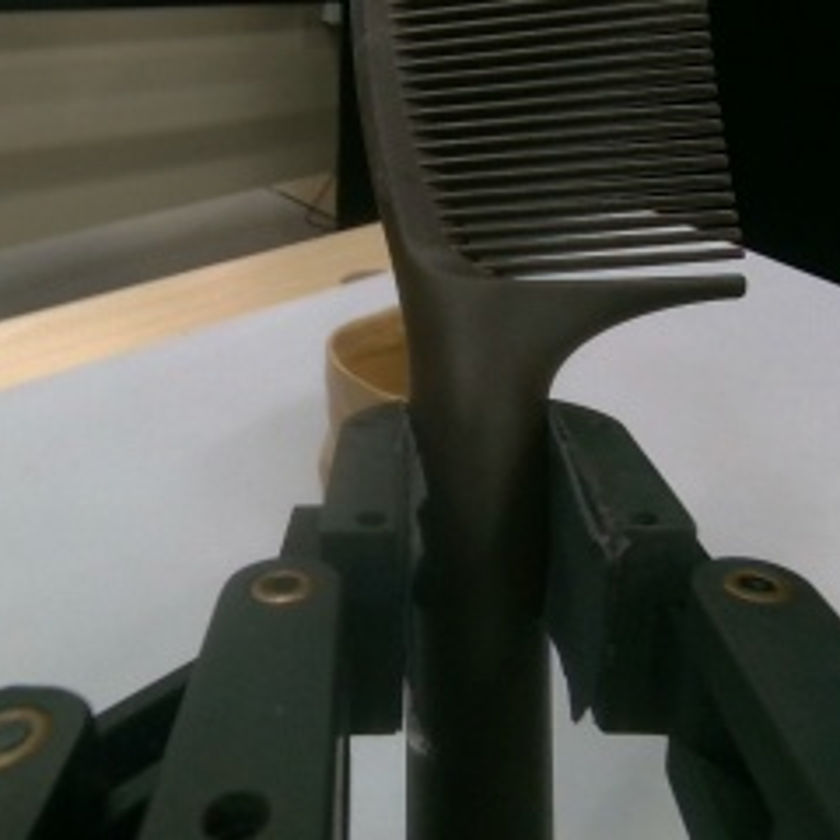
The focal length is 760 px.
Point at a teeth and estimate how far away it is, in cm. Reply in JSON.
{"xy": [558, 92], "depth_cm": 9.2}
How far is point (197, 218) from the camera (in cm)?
207.3
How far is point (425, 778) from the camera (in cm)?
8.4
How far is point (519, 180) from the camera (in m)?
0.090
